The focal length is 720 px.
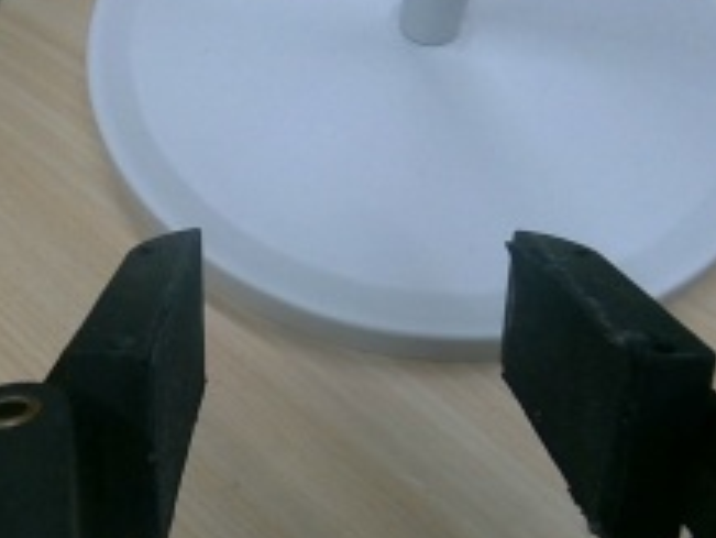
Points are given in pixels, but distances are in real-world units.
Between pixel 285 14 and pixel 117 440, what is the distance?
0.579 feet

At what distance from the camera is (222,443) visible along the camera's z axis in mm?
167

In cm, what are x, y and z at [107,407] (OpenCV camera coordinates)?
(-2.5, 1.4, 7.1)

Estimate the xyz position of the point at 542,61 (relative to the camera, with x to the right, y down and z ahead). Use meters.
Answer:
(0.055, -0.062, 0.217)

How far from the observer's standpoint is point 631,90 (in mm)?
213

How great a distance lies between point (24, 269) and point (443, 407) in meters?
0.11

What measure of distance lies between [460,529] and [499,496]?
0.01 metres

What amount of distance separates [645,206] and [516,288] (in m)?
0.11

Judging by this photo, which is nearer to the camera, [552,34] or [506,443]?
[506,443]

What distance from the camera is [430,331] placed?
0.17m

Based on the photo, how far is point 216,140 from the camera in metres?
0.20

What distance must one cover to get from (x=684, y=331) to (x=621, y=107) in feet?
0.49

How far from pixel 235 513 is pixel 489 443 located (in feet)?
0.20

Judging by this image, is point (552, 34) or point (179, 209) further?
point (552, 34)

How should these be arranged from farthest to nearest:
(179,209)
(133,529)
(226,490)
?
(179,209), (226,490), (133,529)

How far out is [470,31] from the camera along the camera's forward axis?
221mm

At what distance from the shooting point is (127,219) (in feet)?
0.63

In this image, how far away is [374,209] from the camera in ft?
0.62

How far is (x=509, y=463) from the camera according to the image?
0.17 meters

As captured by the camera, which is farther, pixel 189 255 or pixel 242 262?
pixel 242 262

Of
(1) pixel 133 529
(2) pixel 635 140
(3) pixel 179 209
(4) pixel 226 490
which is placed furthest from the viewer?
(2) pixel 635 140

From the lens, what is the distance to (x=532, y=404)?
0.315 ft

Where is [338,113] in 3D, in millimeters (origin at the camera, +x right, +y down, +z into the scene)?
(-6, -44, 203)
